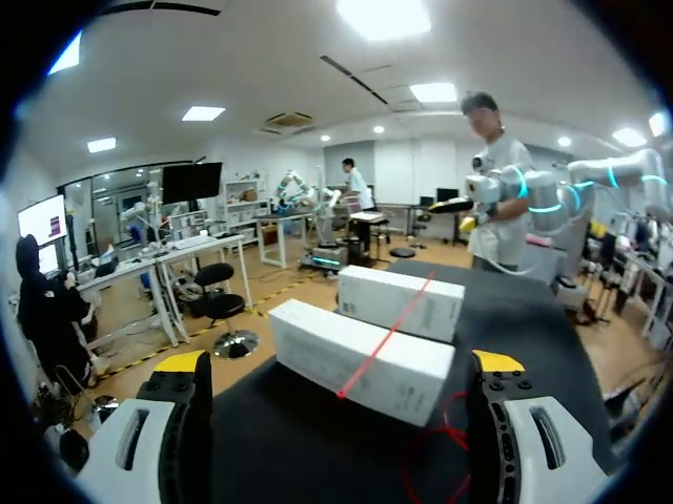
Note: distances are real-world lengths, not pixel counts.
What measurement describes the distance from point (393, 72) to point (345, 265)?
265.1 cm

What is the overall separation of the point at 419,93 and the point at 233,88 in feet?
8.500

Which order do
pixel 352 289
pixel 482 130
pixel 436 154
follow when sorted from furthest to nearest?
pixel 436 154, pixel 482 130, pixel 352 289

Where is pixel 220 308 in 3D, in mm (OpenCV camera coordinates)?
(-836, 335, 1351)

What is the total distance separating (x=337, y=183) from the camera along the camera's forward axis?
618.3 cm

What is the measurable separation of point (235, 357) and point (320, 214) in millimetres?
2259

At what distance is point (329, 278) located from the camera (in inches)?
110.41

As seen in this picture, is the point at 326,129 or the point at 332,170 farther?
the point at 332,170

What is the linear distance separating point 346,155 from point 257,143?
8.260ft

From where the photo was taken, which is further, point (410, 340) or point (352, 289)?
point (352, 289)

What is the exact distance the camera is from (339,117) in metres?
3.719

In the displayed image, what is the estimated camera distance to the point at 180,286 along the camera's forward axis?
222.3 cm

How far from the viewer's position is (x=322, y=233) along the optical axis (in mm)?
3138

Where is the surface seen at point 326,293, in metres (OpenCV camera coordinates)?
(-0.163, 0.368, 2.399)

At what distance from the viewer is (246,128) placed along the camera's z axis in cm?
363.3

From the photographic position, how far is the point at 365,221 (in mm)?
2518

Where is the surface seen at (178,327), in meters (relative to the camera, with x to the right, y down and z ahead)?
(-1.354, 0.560, 1.422)

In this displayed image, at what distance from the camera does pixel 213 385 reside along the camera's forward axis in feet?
3.522

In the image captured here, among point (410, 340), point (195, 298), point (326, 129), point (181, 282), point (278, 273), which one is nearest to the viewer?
point (410, 340)

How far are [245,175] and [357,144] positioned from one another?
122.03 inches

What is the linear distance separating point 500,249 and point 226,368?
1.779 m

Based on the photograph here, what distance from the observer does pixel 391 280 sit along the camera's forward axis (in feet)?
1.532
